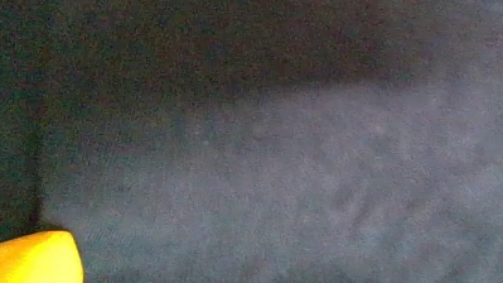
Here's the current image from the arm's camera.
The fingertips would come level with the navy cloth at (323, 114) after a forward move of 3.5 cm.
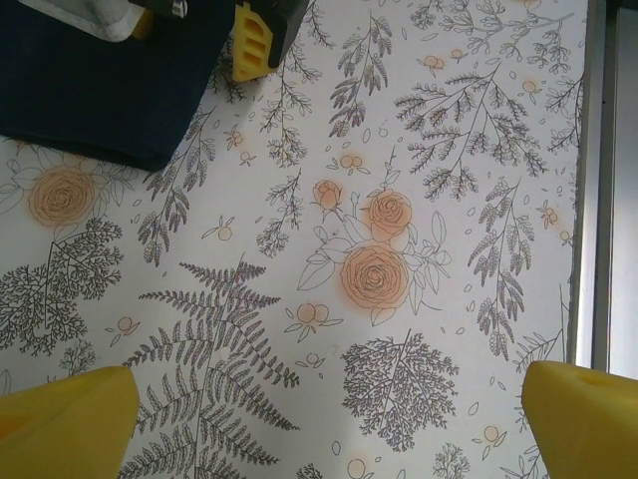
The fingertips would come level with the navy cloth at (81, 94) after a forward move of 19.4 cm.
